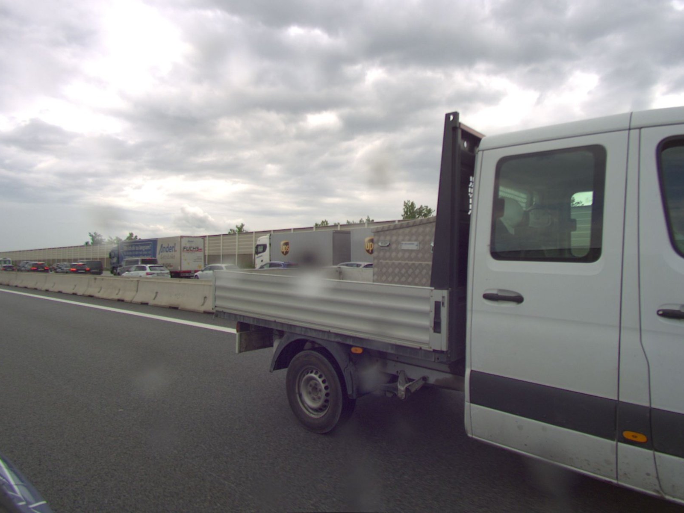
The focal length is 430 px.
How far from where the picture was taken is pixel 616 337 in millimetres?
2319

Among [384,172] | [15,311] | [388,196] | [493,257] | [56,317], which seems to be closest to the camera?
[493,257]

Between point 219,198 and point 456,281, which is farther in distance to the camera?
point 219,198

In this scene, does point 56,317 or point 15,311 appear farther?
point 15,311

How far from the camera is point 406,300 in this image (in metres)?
3.03

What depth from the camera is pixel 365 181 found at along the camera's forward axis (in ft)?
11.1

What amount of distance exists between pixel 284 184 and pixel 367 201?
3.46ft

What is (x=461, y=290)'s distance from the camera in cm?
278

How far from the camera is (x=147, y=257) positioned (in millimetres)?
44092

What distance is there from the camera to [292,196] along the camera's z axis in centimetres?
398

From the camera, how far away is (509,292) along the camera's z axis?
8.55ft

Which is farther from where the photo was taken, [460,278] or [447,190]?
[447,190]

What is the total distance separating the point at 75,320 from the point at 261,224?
9.54 m

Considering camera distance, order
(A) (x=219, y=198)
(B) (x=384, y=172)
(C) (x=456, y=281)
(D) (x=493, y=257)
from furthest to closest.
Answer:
(A) (x=219, y=198)
(B) (x=384, y=172)
(C) (x=456, y=281)
(D) (x=493, y=257)

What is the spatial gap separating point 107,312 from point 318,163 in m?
11.7

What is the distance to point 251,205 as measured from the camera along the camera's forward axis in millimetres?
4624

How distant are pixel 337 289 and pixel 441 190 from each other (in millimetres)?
1789

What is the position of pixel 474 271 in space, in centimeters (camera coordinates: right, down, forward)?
(86, 9, 276)

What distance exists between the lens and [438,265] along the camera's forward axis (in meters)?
2.86

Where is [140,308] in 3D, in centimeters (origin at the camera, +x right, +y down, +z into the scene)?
(-660, 164, 1396)

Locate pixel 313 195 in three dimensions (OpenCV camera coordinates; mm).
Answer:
(-245, -519, 3738)

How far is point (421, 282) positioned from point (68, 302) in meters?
17.5

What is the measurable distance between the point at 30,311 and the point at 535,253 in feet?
51.0
